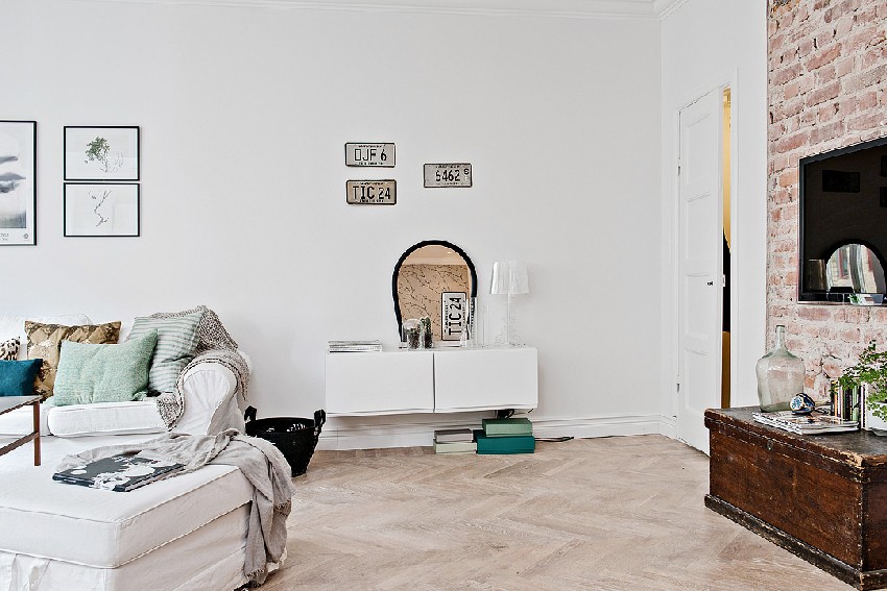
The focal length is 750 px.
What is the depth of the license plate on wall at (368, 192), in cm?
480.1
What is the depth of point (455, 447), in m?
4.613
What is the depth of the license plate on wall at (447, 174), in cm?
487.5
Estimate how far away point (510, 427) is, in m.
4.625
